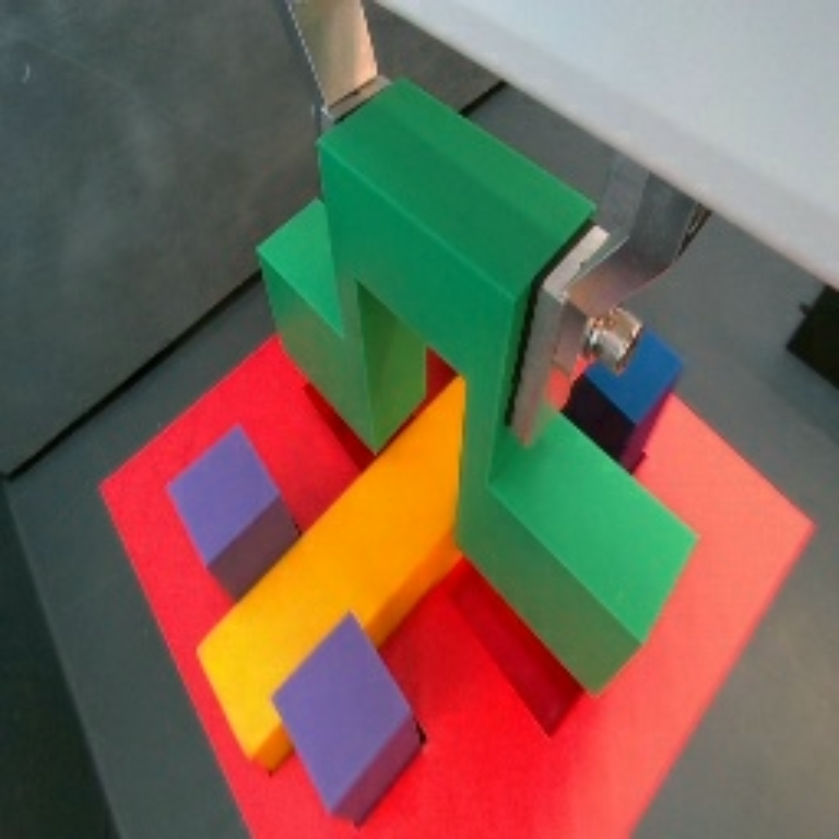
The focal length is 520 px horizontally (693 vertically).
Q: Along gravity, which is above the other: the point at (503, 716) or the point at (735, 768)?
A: point at (503, 716)
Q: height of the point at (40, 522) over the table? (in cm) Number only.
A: 0.0
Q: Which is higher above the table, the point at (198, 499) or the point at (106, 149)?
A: point at (198, 499)
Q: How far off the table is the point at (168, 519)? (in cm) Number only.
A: 5.4
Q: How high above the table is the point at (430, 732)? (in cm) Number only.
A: 5.3
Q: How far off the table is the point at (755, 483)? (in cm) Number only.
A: 5.3
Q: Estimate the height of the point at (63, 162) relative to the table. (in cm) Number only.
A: 8.1
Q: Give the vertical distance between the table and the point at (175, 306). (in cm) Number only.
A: 1.7
